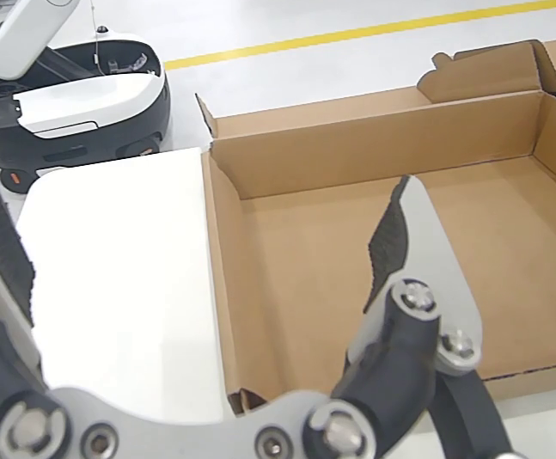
does the spot at (x=294, y=135) exceed 30 cm in distance from the camera
Return a boolean.
Answer:
True
depth of the spot at (x=270, y=53)
Answer:
199.8 cm.
Is the separation between the spot at (x=124, y=232) and the camera under 17 cm? Return a boolean.
Answer:
False
